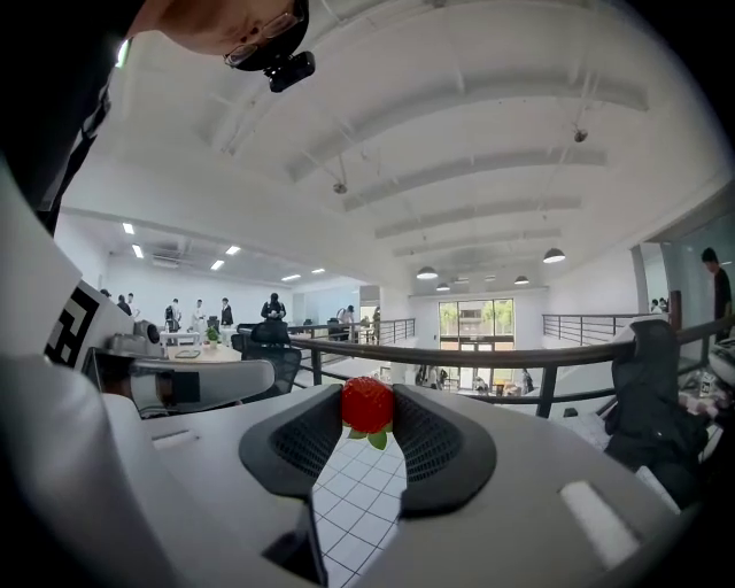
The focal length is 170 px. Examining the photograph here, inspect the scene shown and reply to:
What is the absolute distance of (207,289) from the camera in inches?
182.63

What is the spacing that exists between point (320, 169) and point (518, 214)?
445.2 cm

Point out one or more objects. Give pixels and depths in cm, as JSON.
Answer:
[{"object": "strawberry", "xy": [369, 405], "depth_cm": 9.3}]

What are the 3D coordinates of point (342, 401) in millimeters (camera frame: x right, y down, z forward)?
(-16, 65, 97)

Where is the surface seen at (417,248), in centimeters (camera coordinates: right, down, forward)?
(160.2, -156.6, 538.7)

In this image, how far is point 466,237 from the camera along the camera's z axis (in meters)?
4.63

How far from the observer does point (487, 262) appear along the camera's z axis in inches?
203.65

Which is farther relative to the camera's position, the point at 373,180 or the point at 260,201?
the point at 373,180

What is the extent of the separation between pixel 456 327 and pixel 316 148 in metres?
6.67

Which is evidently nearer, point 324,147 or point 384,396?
point 384,396

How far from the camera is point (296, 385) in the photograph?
129.4 cm

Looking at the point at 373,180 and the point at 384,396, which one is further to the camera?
the point at 373,180

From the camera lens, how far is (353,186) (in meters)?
3.08

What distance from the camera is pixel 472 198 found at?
3187 mm

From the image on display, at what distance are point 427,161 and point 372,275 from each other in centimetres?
308.8

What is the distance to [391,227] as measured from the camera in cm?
464.9

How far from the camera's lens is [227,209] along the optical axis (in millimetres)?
1923

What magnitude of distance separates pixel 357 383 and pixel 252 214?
10.052 feet
